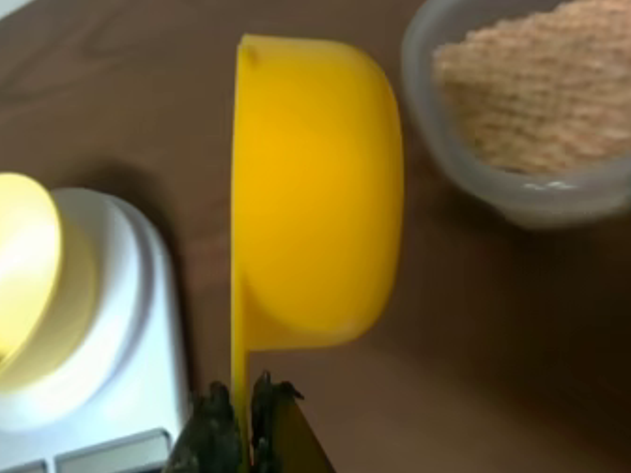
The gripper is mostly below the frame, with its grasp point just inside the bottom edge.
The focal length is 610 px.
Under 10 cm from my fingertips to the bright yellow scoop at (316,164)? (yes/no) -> Yes
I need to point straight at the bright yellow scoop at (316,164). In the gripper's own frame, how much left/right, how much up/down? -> 1.4 cm to the right and 4.0 cm up
